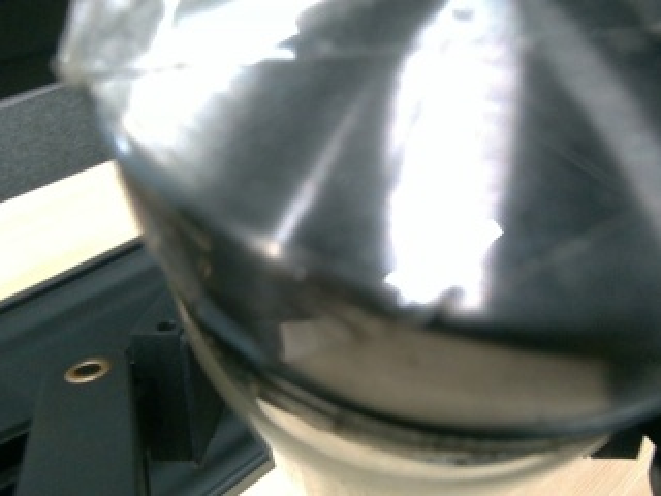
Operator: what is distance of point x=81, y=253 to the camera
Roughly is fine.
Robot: approximately 35 centimeters
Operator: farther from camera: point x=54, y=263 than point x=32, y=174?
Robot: no
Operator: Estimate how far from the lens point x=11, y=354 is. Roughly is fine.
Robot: approximately 30 centimeters
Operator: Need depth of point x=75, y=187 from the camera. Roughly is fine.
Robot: approximately 39 centimeters
